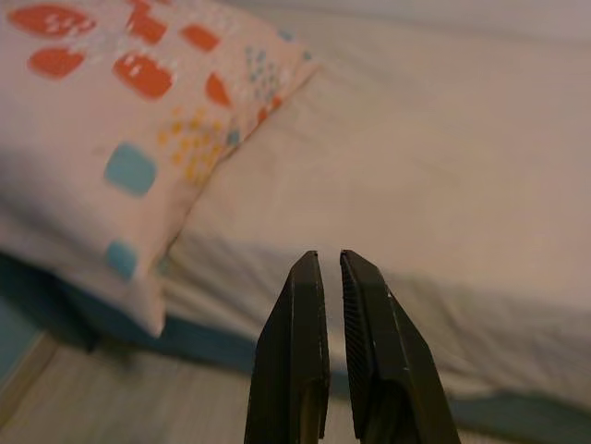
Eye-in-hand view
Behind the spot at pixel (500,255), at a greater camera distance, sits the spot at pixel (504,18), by 46 cm.
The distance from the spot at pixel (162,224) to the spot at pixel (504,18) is 95 cm.
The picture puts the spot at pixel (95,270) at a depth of 40 cm.
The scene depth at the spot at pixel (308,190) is 53 cm.
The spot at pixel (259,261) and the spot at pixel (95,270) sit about 18 cm from each other.
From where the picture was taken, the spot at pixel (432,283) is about 42 cm away.
